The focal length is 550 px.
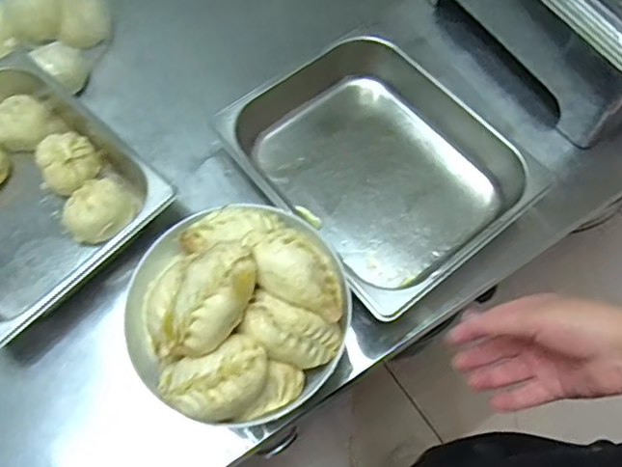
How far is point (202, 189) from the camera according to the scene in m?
0.687

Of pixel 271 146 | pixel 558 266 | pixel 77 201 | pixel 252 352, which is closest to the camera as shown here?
pixel 252 352

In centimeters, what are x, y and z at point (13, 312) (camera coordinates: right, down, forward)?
(-33.6, 8.9, 61.8)

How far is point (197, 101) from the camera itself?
0.758 m

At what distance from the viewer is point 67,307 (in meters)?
0.627

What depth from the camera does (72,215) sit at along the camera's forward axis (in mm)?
642

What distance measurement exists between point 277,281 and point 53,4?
51.8 centimetres

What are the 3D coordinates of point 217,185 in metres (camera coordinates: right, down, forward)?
(-0.117, -0.060, 0.688)

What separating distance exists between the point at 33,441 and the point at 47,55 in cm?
47.4

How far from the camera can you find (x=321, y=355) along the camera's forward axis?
19.60 inches

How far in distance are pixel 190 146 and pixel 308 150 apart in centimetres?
15.5

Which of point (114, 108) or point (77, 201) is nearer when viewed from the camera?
point (77, 201)

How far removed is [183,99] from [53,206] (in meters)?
0.224

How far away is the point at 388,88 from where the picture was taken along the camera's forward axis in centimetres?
73.7

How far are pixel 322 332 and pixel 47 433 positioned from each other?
319 millimetres

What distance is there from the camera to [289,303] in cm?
48.4

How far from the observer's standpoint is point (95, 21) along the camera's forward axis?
770 mm

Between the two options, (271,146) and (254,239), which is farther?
(271,146)

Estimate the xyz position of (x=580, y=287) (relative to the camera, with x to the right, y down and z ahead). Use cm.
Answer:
(78.6, 15.6, 160.0)

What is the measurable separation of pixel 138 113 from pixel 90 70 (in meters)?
0.106

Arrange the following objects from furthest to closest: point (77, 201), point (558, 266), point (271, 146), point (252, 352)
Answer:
1. point (558, 266)
2. point (271, 146)
3. point (77, 201)
4. point (252, 352)

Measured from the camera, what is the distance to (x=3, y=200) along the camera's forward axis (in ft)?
2.265

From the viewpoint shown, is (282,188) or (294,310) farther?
(282,188)
